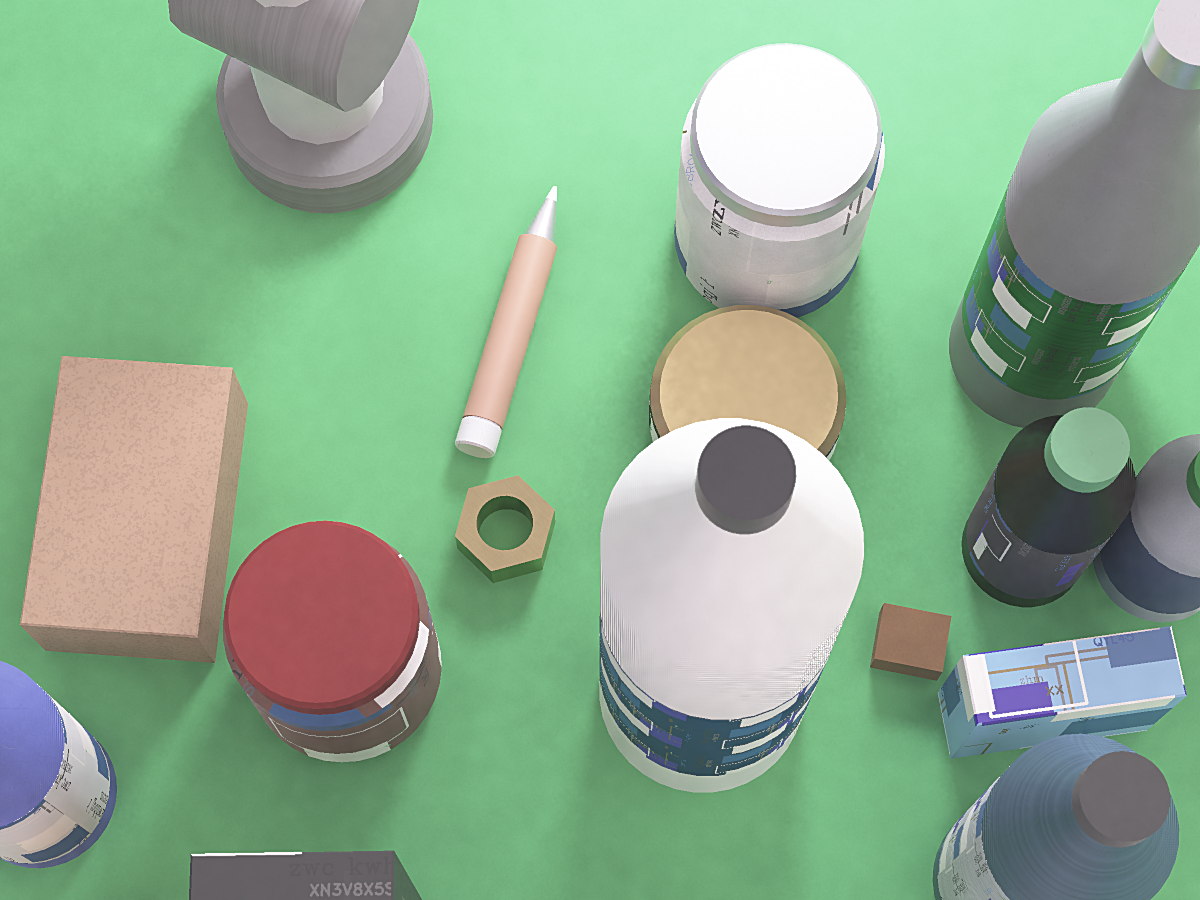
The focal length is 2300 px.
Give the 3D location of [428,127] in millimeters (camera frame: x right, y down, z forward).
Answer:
(-78, -148, 1055)

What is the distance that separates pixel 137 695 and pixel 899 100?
0.441 metres

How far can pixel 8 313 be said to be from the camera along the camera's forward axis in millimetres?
1042

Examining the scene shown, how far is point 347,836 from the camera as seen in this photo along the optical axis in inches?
38.16

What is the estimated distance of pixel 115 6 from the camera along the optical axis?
1091 millimetres

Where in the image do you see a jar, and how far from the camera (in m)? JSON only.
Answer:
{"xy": [332, 640], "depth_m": 0.891}

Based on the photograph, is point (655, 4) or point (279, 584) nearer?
point (279, 584)

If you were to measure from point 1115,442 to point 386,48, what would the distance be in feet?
1.125

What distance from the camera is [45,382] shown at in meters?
1.032

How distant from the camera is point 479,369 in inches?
40.13

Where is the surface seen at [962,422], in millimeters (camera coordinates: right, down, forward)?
(162, -12, 1027)

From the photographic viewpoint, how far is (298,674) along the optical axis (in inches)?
34.90

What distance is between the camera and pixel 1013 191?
87.8 cm

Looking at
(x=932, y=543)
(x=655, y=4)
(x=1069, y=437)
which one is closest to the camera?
(x=1069, y=437)

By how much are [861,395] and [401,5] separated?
0.266 m

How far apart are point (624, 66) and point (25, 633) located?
0.377m

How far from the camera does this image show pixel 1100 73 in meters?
1.081

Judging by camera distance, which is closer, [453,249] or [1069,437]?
[1069,437]
